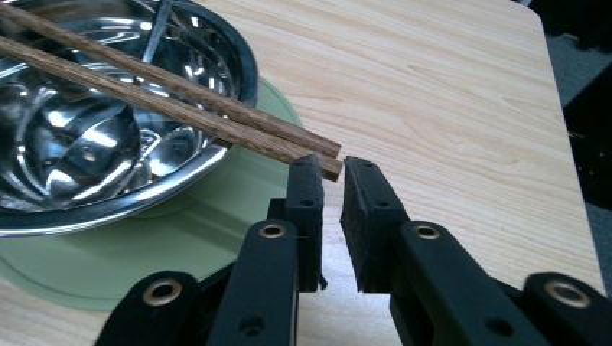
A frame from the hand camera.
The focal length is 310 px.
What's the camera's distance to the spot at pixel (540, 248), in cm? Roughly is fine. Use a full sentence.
The camera is separated from the spot at pixel (540, 248) by 17 cm.
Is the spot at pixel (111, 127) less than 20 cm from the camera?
yes
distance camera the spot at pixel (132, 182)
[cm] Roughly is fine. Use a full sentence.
The distance between the lens and the spot at pixel (132, 182) is 14 cm.
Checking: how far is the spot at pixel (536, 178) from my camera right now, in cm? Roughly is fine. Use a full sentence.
The depth of the spot at pixel (536, 178) is 19 cm.
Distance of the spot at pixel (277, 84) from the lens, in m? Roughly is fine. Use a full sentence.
The camera is separated from the spot at pixel (277, 84) by 0.21 m.
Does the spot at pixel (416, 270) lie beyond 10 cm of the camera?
no
